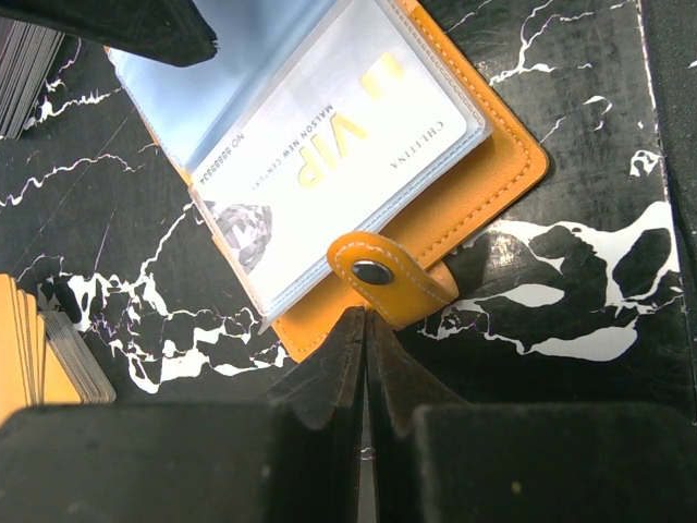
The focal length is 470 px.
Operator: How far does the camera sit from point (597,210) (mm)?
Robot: Approx. 117 millimeters
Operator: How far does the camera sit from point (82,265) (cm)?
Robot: Approx. 22.9 centimeters
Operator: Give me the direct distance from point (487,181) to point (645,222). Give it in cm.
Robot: Approx. 4.0 centimeters
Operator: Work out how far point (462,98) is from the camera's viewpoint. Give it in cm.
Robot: Approx. 11.9 centimeters
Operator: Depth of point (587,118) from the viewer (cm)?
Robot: Approx. 11.7 centimeters
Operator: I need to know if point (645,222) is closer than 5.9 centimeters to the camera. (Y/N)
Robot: N
